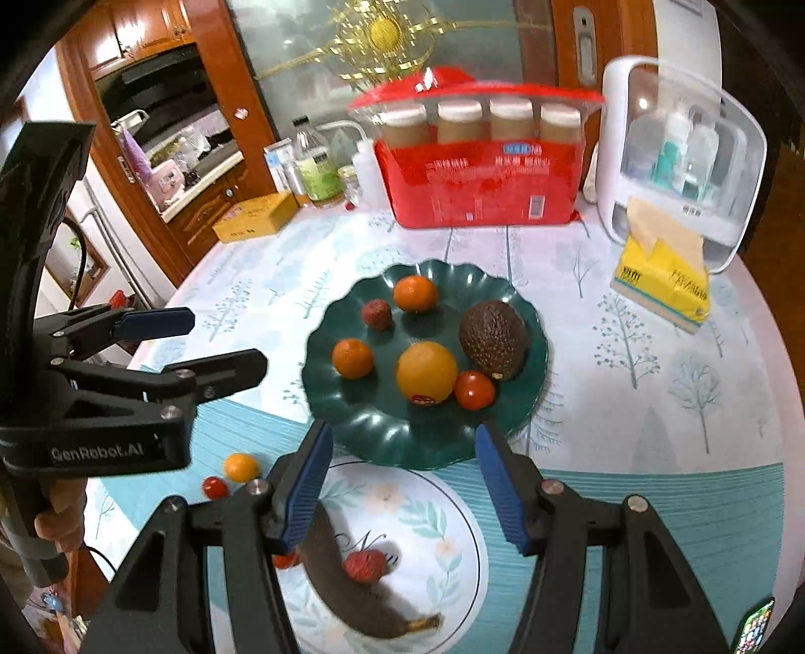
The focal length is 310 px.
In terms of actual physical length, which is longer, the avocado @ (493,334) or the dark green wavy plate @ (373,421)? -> The dark green wavy plate
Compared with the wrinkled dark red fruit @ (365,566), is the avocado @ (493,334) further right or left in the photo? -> Right
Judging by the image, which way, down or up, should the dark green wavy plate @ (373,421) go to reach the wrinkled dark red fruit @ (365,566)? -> Down
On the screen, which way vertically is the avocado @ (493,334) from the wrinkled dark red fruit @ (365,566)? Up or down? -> Up
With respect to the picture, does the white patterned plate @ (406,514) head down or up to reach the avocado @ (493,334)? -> Up
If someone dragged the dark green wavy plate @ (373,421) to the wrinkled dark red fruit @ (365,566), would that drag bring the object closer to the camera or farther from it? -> Closer
